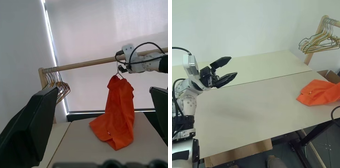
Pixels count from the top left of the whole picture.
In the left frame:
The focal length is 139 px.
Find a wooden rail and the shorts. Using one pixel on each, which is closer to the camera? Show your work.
Wooden rail: pixel (95, 62), depth ≈ 77.8 cm
Shorts: pixel (116, 115), depth ≈ 66.2 cm
Depths: 66.2 < 77.8
Closer: shorts
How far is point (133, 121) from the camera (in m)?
0.585
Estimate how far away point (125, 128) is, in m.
0.576
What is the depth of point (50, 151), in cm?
55.3
